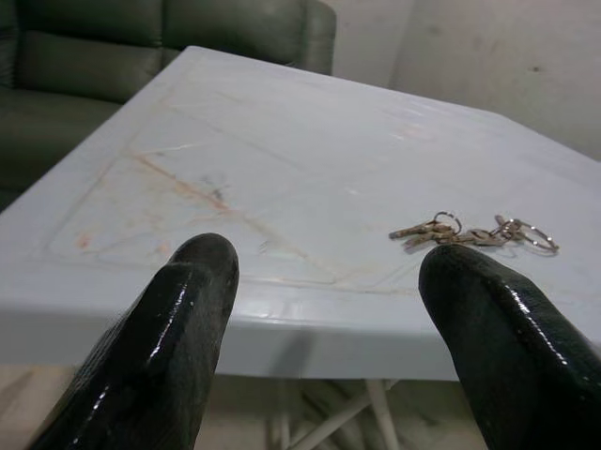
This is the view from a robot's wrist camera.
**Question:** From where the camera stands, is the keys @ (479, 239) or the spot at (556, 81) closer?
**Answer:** keys @ (479, 239)

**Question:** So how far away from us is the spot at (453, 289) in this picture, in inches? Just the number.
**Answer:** 3.5

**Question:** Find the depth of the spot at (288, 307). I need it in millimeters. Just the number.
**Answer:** 210

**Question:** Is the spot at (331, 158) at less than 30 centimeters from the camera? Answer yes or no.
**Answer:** no

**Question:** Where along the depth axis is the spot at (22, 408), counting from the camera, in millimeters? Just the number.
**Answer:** 855

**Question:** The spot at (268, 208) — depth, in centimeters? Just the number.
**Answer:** 30.0

